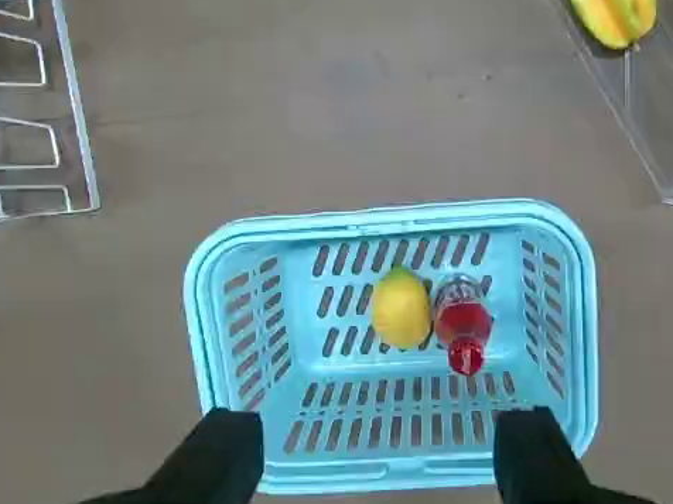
<question>Determine whether the blue basket is narrower than 80 cm. Reply YES or NO.</question>
<answer>YES</answer>
<question>How far does the blue basket located at (569, 326) sit from the red drink bottle located at (460, 325)? Reply in plain English.</question>
<answer>As the crow flies, the red drink bottle to the blue basket is 8.9 cm.</answer>
<question>How far does the red drink bottle lie from the point of view of this shot? Reply in plain English.</question>
<answer>In camera coordinates, the red drink bottle has a depth of 46.0 cm.</answer>
<question>the depth at the blue basket? Reply in plain English.</question>
<answer>Relative to the camera, the blue basket sits at a depth of 44.3 cm.</answer>
